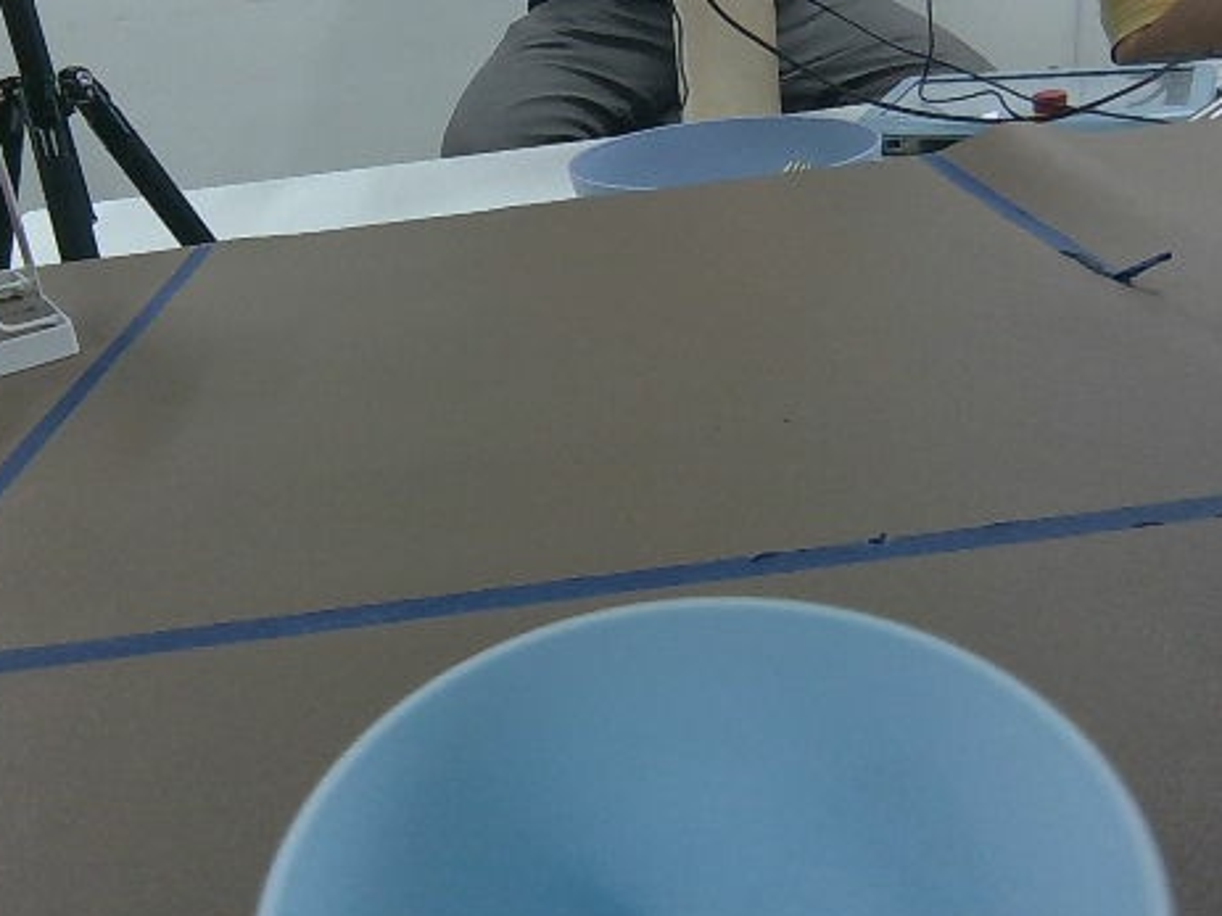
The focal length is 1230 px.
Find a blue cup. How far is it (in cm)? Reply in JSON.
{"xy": [642, 801], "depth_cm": 14.5}
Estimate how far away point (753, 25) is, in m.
1.22
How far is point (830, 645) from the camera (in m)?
0.14
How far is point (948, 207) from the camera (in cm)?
58.2
